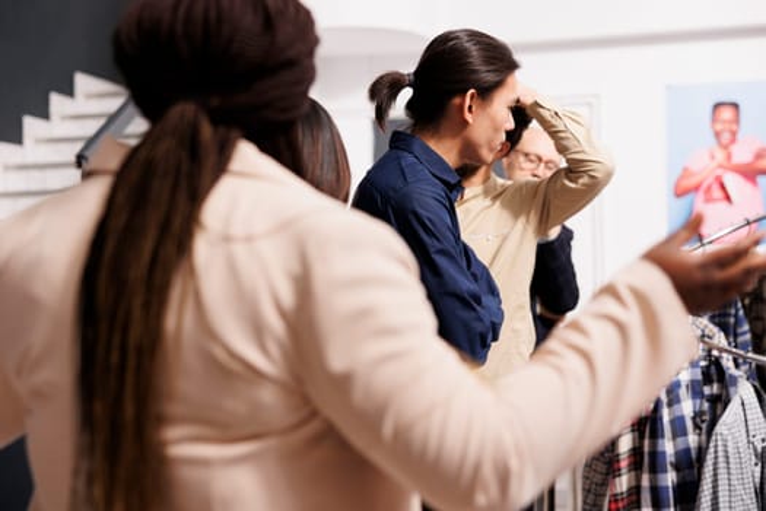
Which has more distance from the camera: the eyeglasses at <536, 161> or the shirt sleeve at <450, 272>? eyeglasses
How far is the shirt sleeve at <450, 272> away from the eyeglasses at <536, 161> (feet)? 4
